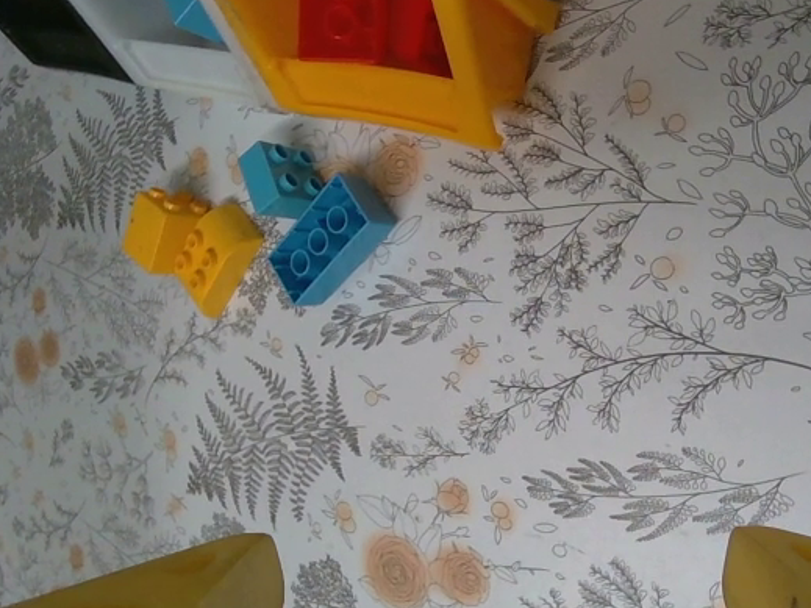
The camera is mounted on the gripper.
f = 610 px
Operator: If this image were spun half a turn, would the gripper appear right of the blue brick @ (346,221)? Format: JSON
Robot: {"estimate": "no"}
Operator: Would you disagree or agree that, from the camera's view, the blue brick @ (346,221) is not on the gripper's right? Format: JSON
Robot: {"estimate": "agree"}
